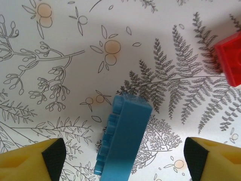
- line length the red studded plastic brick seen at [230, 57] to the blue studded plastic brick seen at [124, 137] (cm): 9.2
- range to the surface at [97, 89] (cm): 12.2
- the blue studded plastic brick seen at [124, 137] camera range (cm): 9.6
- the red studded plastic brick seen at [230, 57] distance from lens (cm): 10.1
